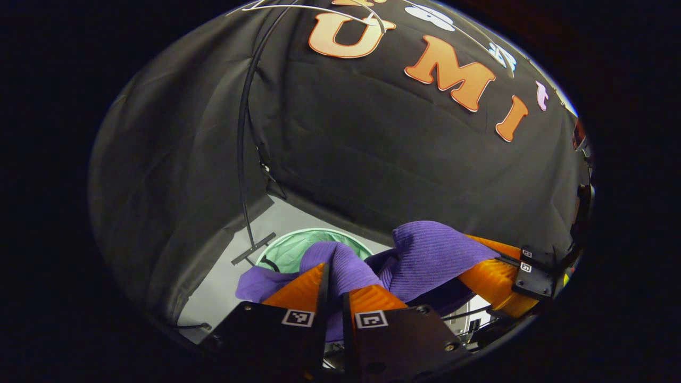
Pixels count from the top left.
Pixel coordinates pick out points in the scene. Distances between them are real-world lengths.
Going straight from point column 407, row 142 to point column 254, row 109 covers seventy centimetres.
Point column 374, row 179 and point column 226, row 191 sit about sixty-nine centimetres from each other.
Measured from the camera, point column 226, row 191 is sixty-seven centimetres away.
Along the camera's viewing axis, point column 254, row 109 is sixty-three centimetres out.
In the depth comparison of point column 407, row 142 and point column 374, row 179, the closer one is point column 407, row 142.
The camera is separated from point column 424, row 198 by seventy-five centimetres.
From the lens, point column 348, row 197 is about eighty-five centimetres away.
From where the picture was taken, point column 400, row 194 is about seventy-seven centimetres away.
